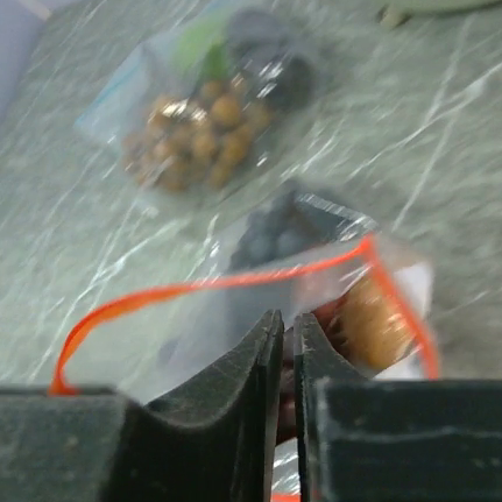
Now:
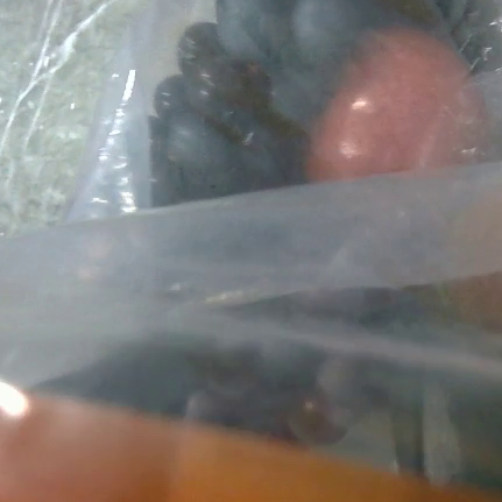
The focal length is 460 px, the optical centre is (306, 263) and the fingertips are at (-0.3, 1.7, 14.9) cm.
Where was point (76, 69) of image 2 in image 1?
[125, 276]
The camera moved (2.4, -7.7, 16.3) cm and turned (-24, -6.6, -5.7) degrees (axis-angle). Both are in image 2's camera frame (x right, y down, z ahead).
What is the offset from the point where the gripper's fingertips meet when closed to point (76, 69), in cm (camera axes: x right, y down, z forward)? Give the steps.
Match in image 1: (125, 276)
Lens distortion: small
Without the rotation = (125, 276) rotated by (24, 6.6, 5.7) degrees = (181, 60)
Disparity in x = 181 - 76 = 105 px
Pixels from centre = 181 - 306 = -125 px
Depth = (focal length × move right - pixels from centre × move ahead) / disparity = (460 × 2.4 - (-125) × 16.3) / 105 = (1104 - (-2037.5)) / 105 = 3141.5 / 105 = 29.9 cm
Right of the camera ≈ -15.2 cm
Down from the camera ≈ -12.8 cm
Offset = (right, down, depth) - fingertips = (-15.2, -12.8, 29.9) - (-0.3, 1.7, 14.9) = (-14.9, -14.5, 15.0) cm
Between the fingers? no
